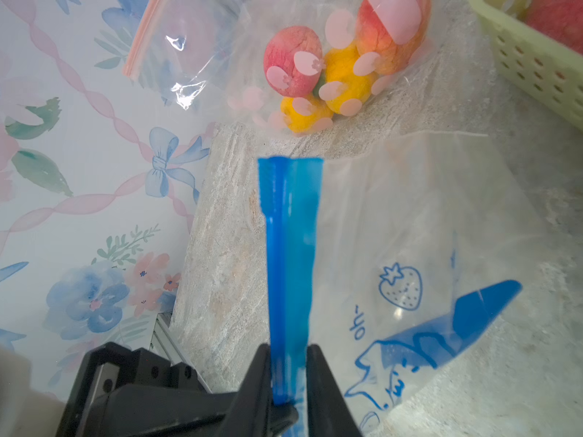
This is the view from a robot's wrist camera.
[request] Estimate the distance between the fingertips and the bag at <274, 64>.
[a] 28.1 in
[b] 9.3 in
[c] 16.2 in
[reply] [b] 9.3 in
